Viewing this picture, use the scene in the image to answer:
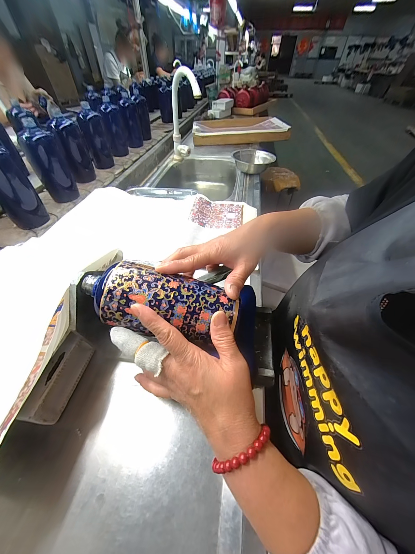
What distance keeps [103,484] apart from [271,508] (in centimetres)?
17.8

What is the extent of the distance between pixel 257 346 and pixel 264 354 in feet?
0.047

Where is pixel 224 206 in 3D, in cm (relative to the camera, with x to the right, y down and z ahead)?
(5.1, -20.9, 58.4)

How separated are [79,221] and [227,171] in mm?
674

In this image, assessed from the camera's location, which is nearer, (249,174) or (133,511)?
(133,511)

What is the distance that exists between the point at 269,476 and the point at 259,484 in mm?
10

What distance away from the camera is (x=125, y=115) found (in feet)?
2.884

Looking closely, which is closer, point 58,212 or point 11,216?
point 11,216

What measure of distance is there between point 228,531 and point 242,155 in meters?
0.955

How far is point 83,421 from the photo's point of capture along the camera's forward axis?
251mm

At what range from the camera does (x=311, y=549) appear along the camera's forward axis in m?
0.143

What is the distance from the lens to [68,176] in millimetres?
594

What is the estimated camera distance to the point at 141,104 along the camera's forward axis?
960 mm

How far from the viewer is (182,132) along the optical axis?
1401 millimetres

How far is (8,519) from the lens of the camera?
0.198m

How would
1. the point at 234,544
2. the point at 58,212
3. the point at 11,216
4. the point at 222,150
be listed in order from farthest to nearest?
the point at 222,150, the point at 58,212, the point at 11,216, the point at 234,544

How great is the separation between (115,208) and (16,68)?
60.14 inches

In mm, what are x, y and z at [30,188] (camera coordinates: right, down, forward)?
(-438, -218, 488)

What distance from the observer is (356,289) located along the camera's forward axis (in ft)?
0.545

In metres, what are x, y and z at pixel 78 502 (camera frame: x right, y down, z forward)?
(-0.133, 0.233, 0.204)

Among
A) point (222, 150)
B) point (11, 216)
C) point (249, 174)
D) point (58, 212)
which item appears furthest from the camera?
point (222, 150)

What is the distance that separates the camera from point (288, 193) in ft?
4.350
